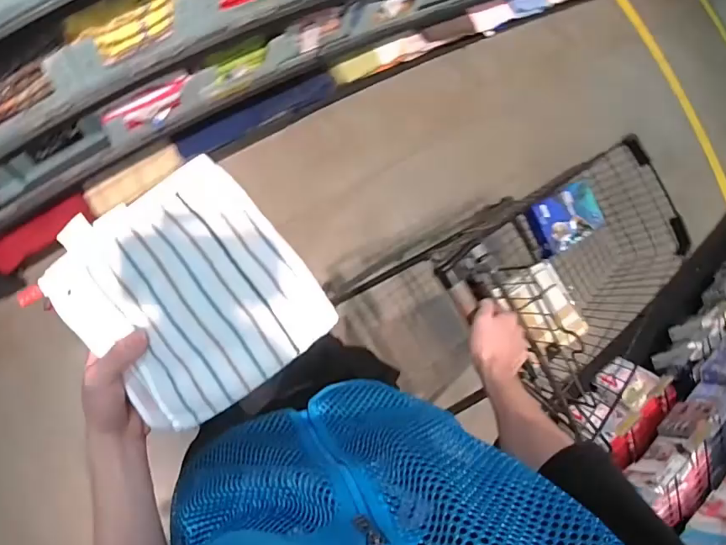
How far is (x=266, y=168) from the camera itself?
1.470m

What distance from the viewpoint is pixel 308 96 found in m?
1.424

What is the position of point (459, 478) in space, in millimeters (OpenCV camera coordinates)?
(72, 142, 339)

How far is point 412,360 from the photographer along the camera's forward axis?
1.616 m

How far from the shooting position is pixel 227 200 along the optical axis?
0.400m

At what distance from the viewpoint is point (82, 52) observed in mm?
603

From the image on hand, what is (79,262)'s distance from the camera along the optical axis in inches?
14.01

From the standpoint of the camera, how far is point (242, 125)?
4.413ft

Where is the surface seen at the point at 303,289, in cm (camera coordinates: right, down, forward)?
(-4.7, 1.3, 40.6)

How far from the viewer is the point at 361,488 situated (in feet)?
1.150

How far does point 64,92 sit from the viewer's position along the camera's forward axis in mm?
659

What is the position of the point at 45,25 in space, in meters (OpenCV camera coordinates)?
(-0.387, -0.324, 0.510)
